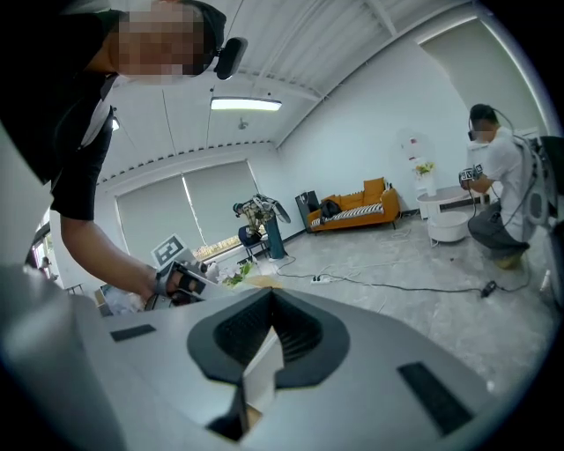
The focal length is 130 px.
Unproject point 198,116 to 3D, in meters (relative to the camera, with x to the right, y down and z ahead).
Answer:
(-1.315, -1.854, 1.697)

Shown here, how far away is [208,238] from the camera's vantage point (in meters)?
2.814

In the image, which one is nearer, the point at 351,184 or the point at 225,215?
the point at 351,184

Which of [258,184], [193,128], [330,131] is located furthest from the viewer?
[258,184]

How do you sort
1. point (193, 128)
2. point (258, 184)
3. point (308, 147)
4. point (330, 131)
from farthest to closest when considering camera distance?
1. point (258, 184)
2. point (308, 147)
3. point (330, 131)
4. point (193, 128)

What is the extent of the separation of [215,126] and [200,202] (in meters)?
1.656

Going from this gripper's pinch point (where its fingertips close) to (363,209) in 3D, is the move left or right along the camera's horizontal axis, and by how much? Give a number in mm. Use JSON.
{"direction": "right", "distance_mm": 1427}

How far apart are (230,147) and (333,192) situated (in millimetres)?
2750

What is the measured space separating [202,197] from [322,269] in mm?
2868

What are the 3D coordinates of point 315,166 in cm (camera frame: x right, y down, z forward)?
(93.2, -141.5, 294.8)

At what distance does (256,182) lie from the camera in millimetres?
3384

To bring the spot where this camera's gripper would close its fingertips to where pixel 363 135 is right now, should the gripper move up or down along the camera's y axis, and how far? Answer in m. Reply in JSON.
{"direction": "up", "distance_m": 1.632}

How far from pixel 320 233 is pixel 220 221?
2368 mm

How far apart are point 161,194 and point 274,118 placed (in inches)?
120.22

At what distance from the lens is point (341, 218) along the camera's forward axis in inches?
86.46

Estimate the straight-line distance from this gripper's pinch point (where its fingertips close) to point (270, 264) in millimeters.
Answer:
2363

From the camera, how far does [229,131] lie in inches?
96.66

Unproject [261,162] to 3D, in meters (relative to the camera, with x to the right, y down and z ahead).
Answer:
(-0.407, -1.749, 3.485)

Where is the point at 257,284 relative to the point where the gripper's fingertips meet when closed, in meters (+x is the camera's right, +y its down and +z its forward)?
(-0.100, 0.293, 0.634)

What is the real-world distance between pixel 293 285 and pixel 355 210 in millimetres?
1673

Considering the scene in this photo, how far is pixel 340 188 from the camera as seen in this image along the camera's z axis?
265.1 centimetres

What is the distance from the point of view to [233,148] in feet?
9.942

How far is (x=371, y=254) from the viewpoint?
1.301 meters

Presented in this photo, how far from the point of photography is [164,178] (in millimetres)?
2384

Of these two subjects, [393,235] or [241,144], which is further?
[241,144]

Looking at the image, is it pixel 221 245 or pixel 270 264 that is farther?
pixel 221 245

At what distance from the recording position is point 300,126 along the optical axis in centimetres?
279.5
